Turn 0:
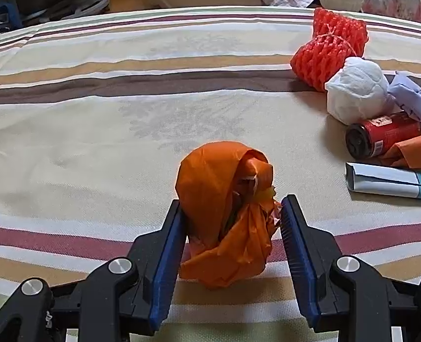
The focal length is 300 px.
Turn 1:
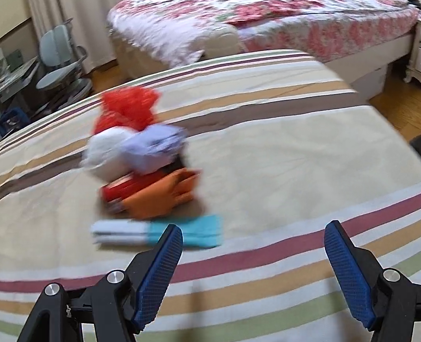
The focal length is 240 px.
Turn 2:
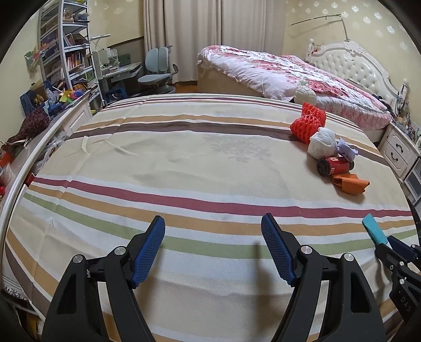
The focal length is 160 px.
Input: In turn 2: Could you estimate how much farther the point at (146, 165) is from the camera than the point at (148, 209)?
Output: Roughly 0.042 m.
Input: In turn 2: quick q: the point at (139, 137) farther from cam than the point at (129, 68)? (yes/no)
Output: No
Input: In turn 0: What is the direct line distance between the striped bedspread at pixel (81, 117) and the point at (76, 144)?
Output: Approximately 0.028 m.
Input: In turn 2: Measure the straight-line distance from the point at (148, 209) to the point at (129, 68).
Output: Approximately 2.076 m.
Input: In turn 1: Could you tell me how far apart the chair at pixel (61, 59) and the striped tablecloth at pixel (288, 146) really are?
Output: Around 2.497 m.
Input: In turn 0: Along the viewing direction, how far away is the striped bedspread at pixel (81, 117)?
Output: The striped bedspread at pixel (81, 117) sits about 0.211 m away.
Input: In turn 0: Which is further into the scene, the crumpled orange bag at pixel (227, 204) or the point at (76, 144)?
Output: My answer is the point at (76, 144).
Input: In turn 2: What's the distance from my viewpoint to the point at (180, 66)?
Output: It's 2.146 m away.
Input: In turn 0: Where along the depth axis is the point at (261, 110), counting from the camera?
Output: The camera is 0.208 m from the point at (261, 110).
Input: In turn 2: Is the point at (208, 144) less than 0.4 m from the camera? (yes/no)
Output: Yes
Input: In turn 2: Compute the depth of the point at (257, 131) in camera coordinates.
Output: The camera is 0.242 m from the point at (257, 131).
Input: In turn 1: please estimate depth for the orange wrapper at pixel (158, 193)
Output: The camera is 0.151 m from the orange wrapper at pixel (158, 193).
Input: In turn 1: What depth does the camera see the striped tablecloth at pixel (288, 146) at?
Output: Maybe 0.194 m.
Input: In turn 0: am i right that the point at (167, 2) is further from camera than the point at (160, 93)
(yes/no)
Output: Yes
